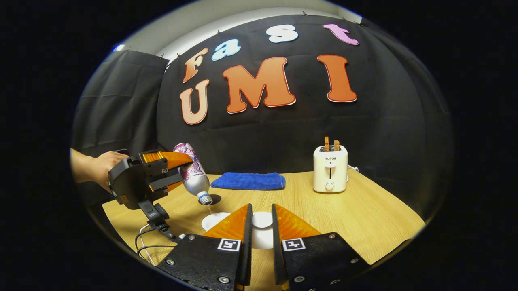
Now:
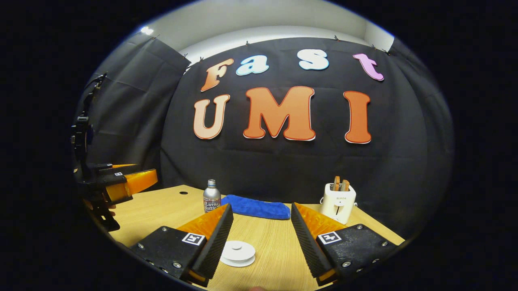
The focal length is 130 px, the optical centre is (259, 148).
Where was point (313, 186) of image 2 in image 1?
[305, 151]
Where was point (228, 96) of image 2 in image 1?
[207, 80]
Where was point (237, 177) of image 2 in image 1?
[230, 154]
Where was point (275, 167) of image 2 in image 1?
[263, 137]
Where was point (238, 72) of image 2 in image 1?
[213, 58]
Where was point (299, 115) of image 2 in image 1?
[275, 82]
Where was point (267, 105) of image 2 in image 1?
[244, 80]
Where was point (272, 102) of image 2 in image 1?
[248, 76]
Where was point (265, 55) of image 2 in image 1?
[236, 38]
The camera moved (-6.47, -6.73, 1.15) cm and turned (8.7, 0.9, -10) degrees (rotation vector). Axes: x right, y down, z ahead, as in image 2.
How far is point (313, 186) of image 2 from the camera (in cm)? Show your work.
In image 1: (305, 151)
Lens distortion: too large to triangulate
Depth: about 55.6 cm
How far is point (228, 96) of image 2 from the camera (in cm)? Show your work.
In image 1: (207, 80)
Lens distortion: too large to triangulate
Depth: about 73.0 cm
